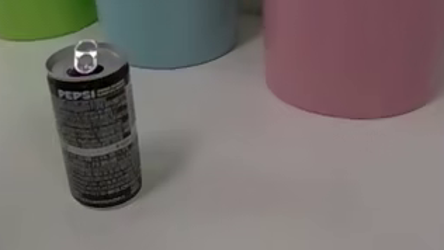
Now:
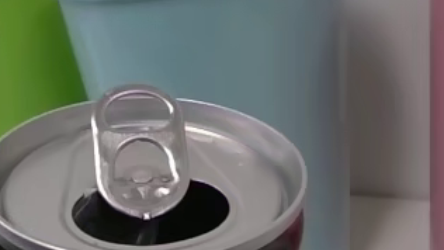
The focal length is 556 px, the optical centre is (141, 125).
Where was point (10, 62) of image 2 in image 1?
out of view
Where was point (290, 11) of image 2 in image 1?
out of view
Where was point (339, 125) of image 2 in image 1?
out of view
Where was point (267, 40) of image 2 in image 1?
out of view
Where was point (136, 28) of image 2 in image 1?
out of view
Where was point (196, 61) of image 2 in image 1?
out of view
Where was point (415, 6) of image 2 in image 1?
out of view
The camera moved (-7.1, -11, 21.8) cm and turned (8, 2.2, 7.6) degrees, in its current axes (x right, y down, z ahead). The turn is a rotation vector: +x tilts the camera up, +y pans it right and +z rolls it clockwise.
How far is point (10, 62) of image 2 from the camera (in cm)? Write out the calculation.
Match in image 1: out of view, so can't triangulate
Estimated depth: about 36.2 cm
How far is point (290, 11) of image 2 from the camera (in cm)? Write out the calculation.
Match in image 1: out of view, so can't triangulate
Estimated depth: about 25.5 cm
